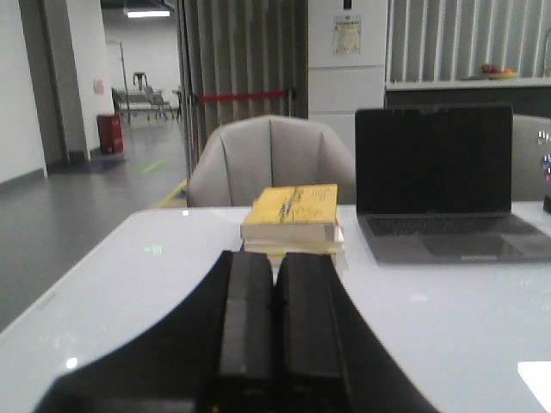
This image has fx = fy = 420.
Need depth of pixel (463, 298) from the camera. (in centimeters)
54.0 cm
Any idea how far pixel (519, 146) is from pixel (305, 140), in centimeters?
55.2 cm
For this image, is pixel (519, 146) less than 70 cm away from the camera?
no
